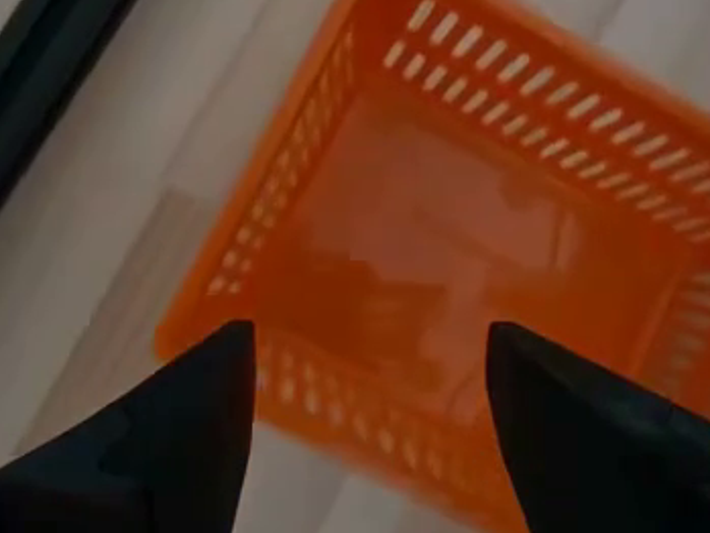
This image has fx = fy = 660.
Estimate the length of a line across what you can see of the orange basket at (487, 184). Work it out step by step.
True size ≈ 11.0 cm
Opposite edges: (421, 495), (646, 82)
Size in pixels = √((646 − 421)² + (495 − 82)²) = 470 px
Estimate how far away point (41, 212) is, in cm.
19.1
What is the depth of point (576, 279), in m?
0.208
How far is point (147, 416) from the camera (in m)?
0.071
